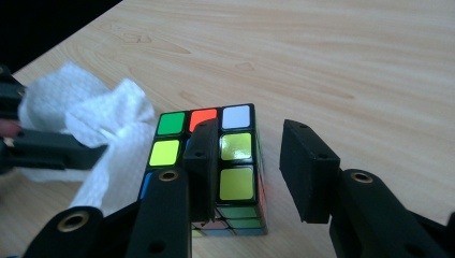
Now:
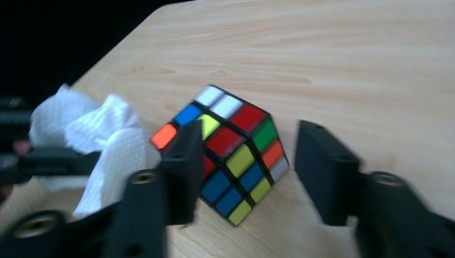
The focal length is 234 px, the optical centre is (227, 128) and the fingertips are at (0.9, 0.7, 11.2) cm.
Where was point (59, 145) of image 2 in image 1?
[54, 130]
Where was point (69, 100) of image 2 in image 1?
[74, 78]
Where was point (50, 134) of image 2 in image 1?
[45, 116]
